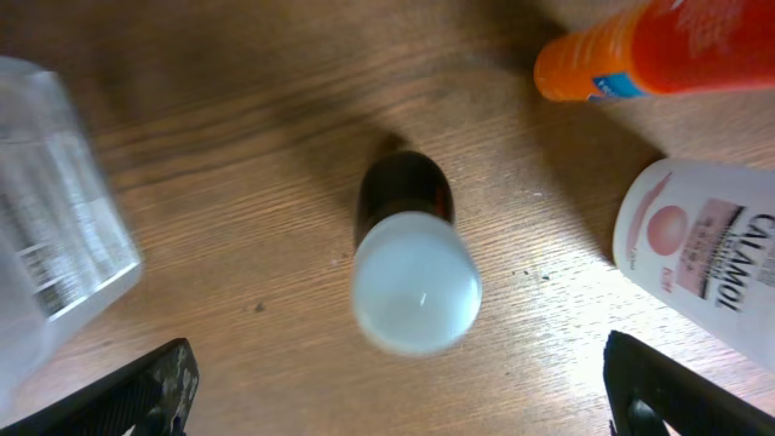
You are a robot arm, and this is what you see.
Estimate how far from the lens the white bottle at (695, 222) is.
14.8 centimetres
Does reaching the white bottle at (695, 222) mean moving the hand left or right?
right
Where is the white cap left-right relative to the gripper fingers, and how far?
0.7 centimetres to the right
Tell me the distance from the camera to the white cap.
8.5 centimetres
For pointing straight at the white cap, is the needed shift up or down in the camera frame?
up
